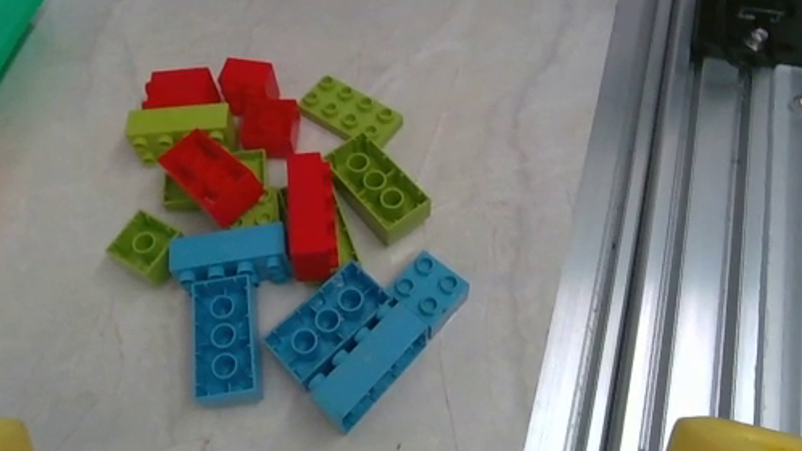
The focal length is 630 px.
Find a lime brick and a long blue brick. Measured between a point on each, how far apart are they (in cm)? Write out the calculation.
Lime brick: at (347, 111), depth ~ 40.6 cm
Long blue brick: at (347, 390), depth ~ 29.6 cm
Gap in the image plane ~ 14.8 cm
Depth gap = 40.6 - 29.6 = 11.0 cm
Straight-line distance = sqrt(gap in the image plane**2 + depth gap**2) = sqrt(14.8**2 + 11.0**2) = 18.4 cm
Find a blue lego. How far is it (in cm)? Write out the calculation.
Position in the image: (429, 289)
Edges: (408, 268), (453, 312)
Apparent size = sqrt((453 - 408)**2 + (312 - 268)**2) = 63 px
True size ~ 3.3 cm
Depth = focal length * true size / apparent size = 630 * 3.3 / 63 = 33.0 cm
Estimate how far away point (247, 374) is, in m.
0.32
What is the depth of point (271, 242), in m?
0.34
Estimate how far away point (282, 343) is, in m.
0.33
